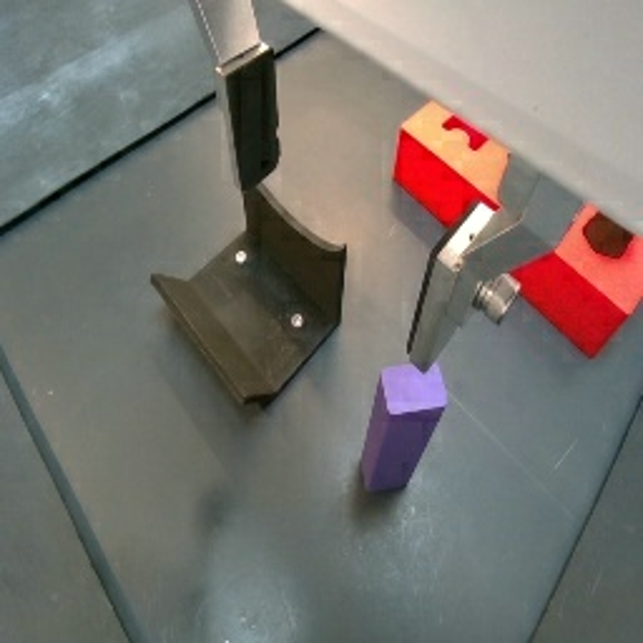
proximity winner point (184, 124) vs the dark grey U-shaped block at (259, 307) ... the dark grey U-shaped block at (259, 307)
greater camera distance (point (162, 503), point (46, 327)) ... point (46, 327)
distance from camera to point (194, 583) ... 26 centimeters
